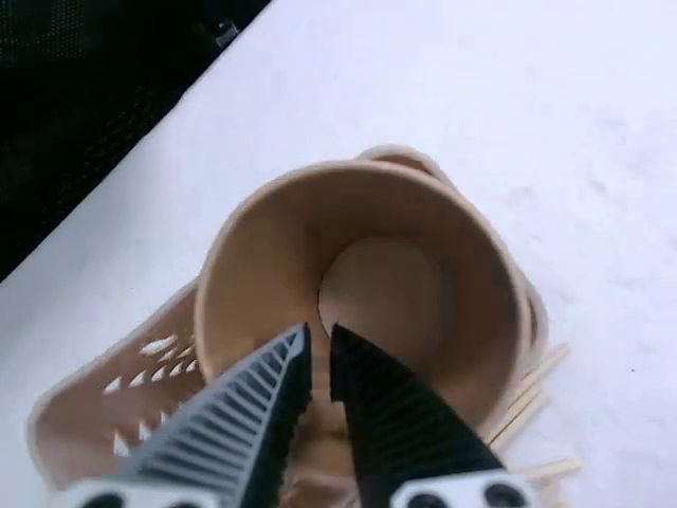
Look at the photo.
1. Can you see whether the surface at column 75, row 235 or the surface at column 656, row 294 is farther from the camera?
surface at column 75, row 235
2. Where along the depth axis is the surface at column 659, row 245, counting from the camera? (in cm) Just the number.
25.2
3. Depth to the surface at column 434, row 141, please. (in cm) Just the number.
28.2
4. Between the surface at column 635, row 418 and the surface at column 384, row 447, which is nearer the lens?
surface at column 384, row 447
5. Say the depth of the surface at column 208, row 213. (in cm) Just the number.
30.5
